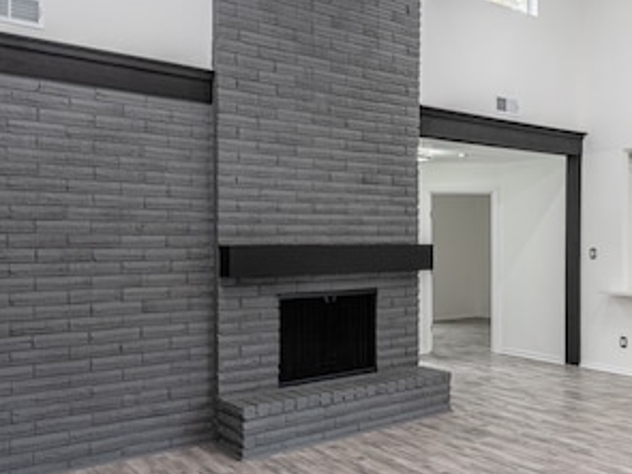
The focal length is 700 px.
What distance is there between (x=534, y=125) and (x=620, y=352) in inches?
98.7

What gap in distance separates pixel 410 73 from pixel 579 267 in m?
3.01

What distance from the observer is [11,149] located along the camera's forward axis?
4.34 meters

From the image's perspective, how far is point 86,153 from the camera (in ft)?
14.9

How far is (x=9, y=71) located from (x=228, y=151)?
1297 millimetres

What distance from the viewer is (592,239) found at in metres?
7.08

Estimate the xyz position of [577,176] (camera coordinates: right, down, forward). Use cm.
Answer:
(283, -65, 720)

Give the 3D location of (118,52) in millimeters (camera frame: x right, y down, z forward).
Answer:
(-1158, -1115, 4596)

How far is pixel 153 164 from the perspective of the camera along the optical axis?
4.74 meters

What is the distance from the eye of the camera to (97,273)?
457 cm

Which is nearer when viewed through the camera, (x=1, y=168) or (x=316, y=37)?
(x=1, y=168)

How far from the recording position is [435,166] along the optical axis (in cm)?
906

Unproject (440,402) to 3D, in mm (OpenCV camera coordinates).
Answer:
(1001, 1319, 5420)

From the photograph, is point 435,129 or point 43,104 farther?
point 435,129

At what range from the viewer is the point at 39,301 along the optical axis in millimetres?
4405

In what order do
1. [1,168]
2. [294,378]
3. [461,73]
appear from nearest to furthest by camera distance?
[1,168], [294,378], [461,73]

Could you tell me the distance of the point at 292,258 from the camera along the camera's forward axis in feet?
16.3

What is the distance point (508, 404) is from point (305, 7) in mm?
3518

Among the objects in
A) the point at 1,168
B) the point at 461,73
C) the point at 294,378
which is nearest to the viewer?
the point at 1,168

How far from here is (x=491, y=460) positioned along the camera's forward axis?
13.8 ft

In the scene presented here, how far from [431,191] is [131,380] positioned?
5.55 meters

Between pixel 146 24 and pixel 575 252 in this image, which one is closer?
pixel 146 24

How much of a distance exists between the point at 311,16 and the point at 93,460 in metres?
3.35
